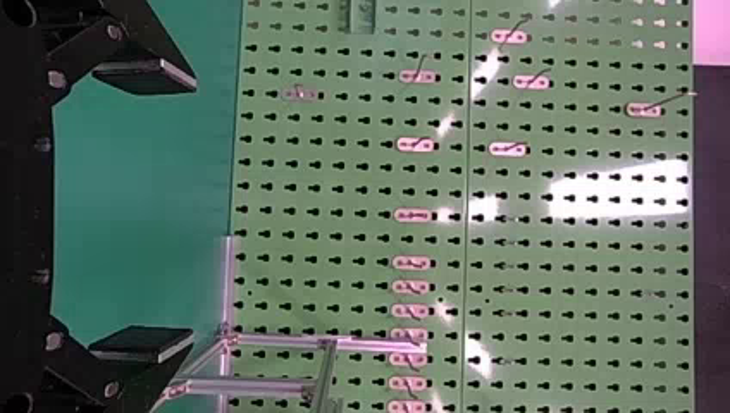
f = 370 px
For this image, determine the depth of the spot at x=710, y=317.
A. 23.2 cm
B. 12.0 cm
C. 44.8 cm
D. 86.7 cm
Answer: D.
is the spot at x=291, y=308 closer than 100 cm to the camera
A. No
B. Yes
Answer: B.
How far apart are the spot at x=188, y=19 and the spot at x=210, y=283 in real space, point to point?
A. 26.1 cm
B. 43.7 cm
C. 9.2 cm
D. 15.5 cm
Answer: B.
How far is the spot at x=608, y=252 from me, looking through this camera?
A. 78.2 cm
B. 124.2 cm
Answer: A.
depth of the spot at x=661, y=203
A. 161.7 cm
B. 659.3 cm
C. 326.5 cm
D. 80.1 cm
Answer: D.
